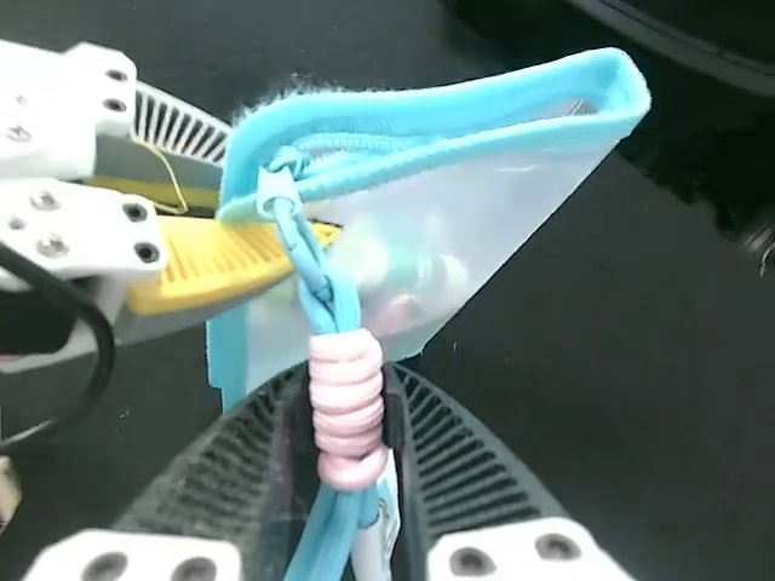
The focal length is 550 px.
Please work out how wide the pink coil is. Report lengths in cm.
=> approx. 1.6 centimeters
how long the pink coil in real life
Report lengths in cm.
=> approx. 3.4 centimeters
